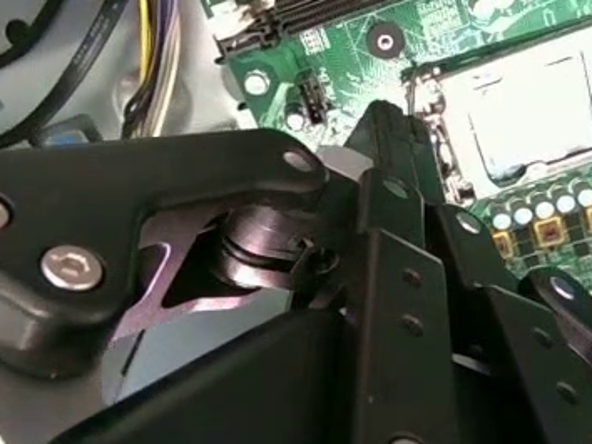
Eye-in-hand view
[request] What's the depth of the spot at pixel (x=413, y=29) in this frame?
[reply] 203mm
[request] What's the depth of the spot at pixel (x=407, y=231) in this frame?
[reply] 108mm
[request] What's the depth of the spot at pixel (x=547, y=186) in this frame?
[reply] 223mm
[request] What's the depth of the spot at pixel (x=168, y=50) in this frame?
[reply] 207mm
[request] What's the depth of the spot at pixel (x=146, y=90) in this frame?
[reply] 203mm
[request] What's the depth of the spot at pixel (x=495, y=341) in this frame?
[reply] 92mm
